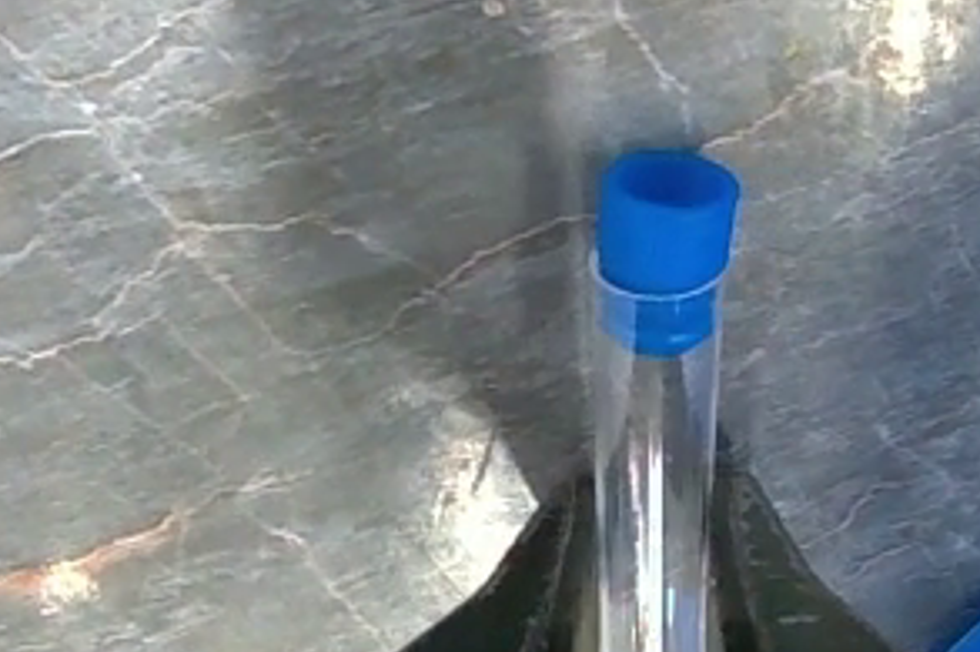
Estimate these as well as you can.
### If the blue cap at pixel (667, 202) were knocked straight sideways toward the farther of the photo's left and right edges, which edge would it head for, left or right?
Left

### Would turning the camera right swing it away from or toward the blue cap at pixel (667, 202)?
Toward

